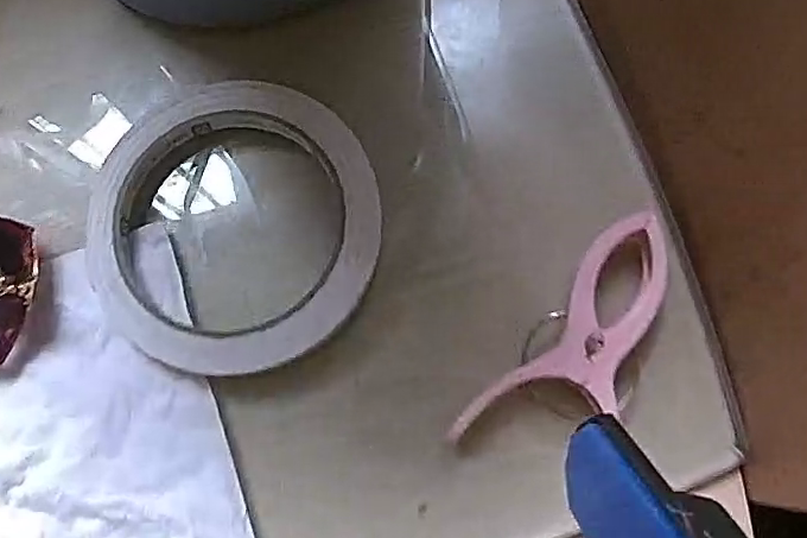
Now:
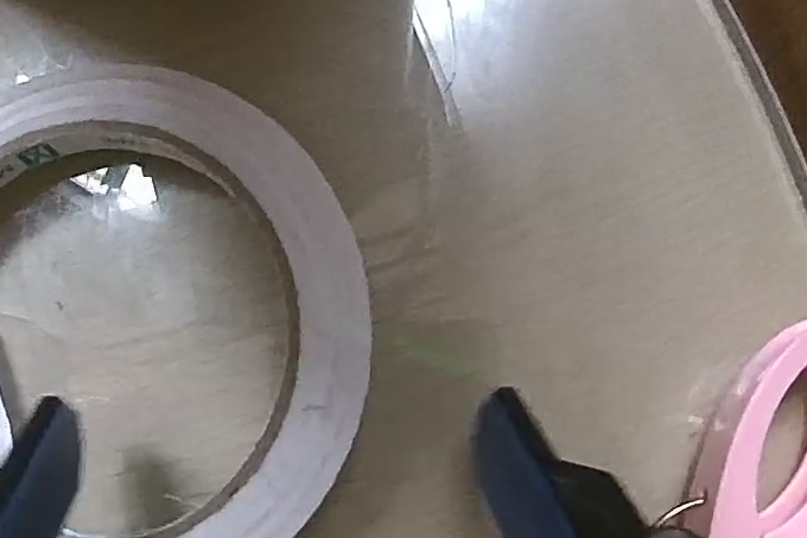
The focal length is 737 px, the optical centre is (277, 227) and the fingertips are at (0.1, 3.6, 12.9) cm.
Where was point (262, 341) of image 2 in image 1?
[324, 228]
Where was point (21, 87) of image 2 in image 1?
[190, 91]
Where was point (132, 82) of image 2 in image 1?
[256, 90]
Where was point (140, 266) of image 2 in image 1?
[254, 188]
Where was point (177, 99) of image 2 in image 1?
[281, 99]
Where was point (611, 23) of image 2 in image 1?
[527, 57]
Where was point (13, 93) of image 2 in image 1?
[185, 95]
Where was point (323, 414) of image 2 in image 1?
[354, 266]
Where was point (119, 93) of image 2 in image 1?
[248, 96]
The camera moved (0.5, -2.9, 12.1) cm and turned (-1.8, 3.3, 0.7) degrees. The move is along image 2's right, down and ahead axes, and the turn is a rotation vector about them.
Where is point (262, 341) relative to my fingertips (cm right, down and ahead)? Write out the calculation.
Match in image 1: (324, 228)
Lens distortion: small
With the camera's turn undone = (324, 228) rotated by (1.8, -3.3, -0.7) degrees = (281, 205)
Parallax in y = 205 − 341 = -136 px
Pixels from centre = 205 − 227 = -22 px
Depth = (focal length × move down − pixels from centre × move ahead) / parallax = (737 × (-2.9) − (-22) × 12.1) / (-136) = (-2137.3 − (-266.2)) / (-136) = -1871.1 / (-136) = 13.8 cm
Right of the camera = (x − centre x) × depth / focal length = (262 − 277) × 13.8 / 737 = -0.3 cm
Down from the camera = (y − centre y) × depth / focal length = (341 − 227) × 13.8 / 737 = 2.1 cm
From the fingertips = (right, down, depth) − fingertips = (-0.3, 2.1, 13.8) − (0.1, 3.6, 12.9) = (-0.4, -1.5, 0.9) cm
Would closing now pinch that exact spot? maybe
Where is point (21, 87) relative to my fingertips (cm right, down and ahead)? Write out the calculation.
Match in image 1: (190, 91)
Lens distortion: too large to triangulate
Depth by eye ≈ 14.0 cm
Right of the camera ≈ -5.1 cm
Down from the camera ≈ -2.8 cm
From the fingertips = (right, down, depth) − fingertips = (-5.1, -2.8, 14.0) − (0.1, 3.6, 12.9) = (-5.2, -6.4, 1.1) cm
Would closing now pinch that exact spot? no
